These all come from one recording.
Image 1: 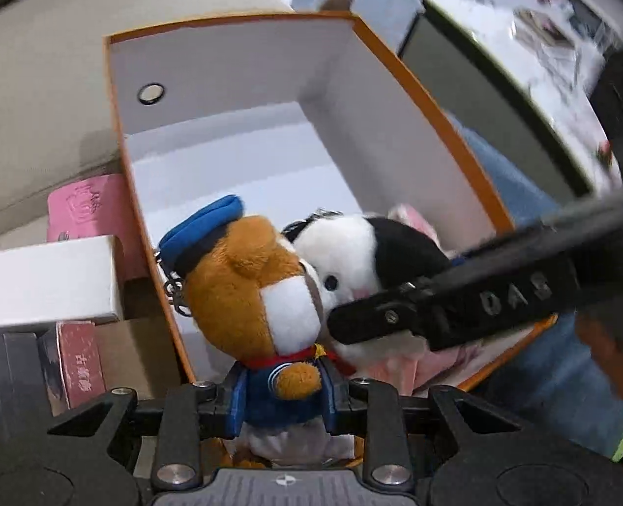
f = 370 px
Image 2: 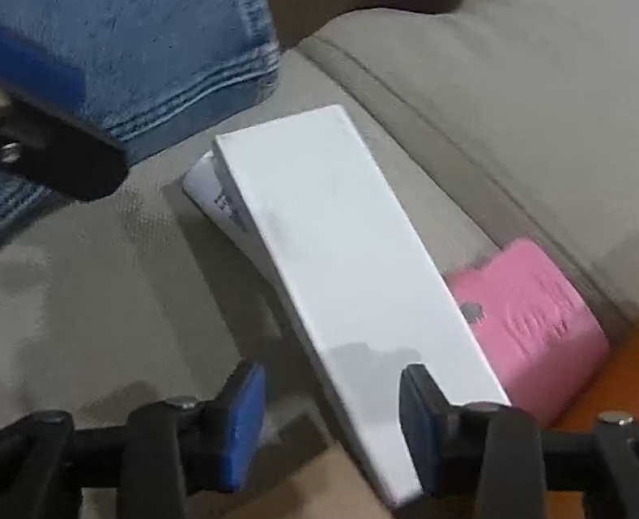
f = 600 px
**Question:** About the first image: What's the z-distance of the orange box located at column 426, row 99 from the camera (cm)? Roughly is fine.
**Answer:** 24 centimeters.

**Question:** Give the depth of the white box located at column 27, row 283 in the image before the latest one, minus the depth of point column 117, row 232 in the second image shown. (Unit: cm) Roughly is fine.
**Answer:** -9 centimeters.

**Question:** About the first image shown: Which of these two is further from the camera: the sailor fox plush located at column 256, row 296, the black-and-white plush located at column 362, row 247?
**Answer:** The black-and-white plush.

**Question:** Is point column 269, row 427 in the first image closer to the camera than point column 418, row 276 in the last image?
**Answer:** Yes.

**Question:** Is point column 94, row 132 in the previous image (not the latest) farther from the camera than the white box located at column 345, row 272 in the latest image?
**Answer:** Yes.

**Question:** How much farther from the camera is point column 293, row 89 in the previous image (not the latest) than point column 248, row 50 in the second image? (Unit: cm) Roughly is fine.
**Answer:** 5 centimeters.

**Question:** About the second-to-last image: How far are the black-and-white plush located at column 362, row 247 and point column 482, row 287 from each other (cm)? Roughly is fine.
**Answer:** 7 centimeters.

